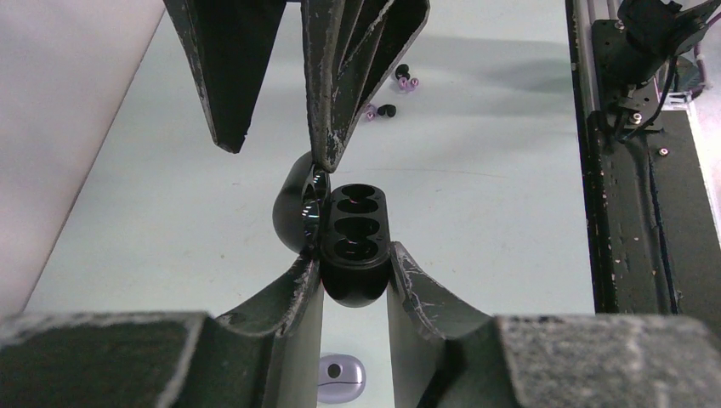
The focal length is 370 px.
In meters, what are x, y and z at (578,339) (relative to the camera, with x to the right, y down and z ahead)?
(0.020, 0.012, 0.033)

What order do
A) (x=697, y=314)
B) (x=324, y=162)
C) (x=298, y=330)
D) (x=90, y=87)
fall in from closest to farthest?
1. (x=298, y=330)
2. (x=324, y=162)
3. (x=697, y=314)
4. (x=90, y=87)

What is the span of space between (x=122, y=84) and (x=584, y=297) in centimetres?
74.6

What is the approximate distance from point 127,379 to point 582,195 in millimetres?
527

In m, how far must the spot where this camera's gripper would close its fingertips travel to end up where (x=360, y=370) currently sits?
0.29

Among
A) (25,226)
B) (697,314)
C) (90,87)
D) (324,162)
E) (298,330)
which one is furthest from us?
(90,87)

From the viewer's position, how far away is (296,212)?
0.12 meters

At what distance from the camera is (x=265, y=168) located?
522 millimetres

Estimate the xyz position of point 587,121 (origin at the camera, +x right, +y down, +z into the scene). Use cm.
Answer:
(31.3, -11.6, 50.7)

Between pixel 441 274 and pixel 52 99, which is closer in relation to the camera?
pixel 441 274

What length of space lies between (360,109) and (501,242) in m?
0.36

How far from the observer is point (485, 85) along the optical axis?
0.54m

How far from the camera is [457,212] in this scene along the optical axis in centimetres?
47.0

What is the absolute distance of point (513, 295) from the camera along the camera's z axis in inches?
16.71

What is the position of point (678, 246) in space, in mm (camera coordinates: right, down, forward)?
(368, 49, 422)

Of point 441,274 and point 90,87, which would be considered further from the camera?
point 90,87

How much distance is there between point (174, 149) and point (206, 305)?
0.25 m

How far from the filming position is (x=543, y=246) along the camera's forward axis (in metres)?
0.44

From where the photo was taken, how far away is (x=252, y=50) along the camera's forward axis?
16.0cm

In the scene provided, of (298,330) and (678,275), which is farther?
(678,275)

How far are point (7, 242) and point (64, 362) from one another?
0.60 m

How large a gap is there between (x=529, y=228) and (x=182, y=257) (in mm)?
448

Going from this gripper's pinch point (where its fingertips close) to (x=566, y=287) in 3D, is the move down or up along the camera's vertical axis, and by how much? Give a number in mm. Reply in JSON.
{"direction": "down", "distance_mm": 78}

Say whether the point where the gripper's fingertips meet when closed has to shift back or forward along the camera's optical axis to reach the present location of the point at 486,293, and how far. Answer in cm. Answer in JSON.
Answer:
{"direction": "forward", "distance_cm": 27.9}

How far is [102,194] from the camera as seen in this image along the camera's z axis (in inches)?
20.92

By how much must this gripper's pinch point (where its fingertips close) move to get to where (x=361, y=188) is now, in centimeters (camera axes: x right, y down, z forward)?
(0.1, -2.6, 0.1)

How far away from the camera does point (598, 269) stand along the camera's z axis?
1.420ft
